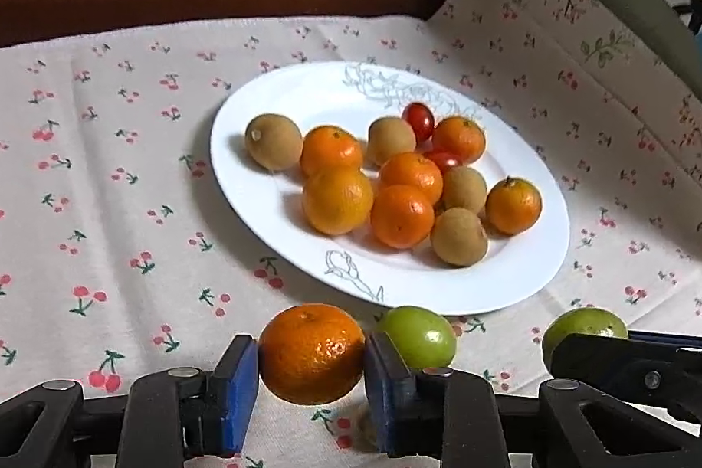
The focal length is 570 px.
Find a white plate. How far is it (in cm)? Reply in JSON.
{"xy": [350, 96], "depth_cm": 36.1}
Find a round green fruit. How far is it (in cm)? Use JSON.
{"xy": [422, 335], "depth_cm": 21.4}
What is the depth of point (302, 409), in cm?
20.8
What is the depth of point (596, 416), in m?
0.084
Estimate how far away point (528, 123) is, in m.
0.404
